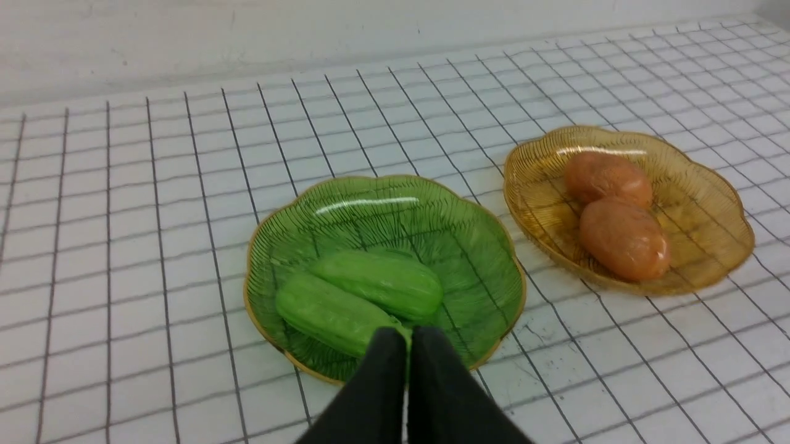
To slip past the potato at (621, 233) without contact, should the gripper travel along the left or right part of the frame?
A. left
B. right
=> A
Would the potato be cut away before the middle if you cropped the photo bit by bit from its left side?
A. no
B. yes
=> A
